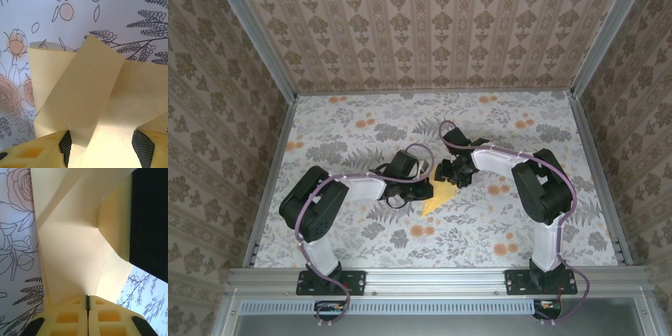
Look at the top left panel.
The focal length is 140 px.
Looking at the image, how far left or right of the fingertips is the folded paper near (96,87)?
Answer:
6 mm to the left
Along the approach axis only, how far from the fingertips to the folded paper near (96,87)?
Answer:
6 mm
